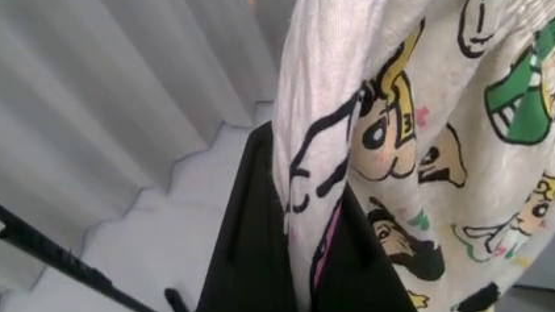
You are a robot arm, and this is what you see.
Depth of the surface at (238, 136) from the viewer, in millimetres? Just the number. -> 1625
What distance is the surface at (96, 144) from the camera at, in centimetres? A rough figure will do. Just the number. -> 136
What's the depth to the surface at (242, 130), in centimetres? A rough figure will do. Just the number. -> 163
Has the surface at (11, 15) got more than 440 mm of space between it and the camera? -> yes
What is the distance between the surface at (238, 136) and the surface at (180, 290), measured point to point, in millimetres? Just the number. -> 603
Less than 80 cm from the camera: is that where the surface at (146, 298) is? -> no
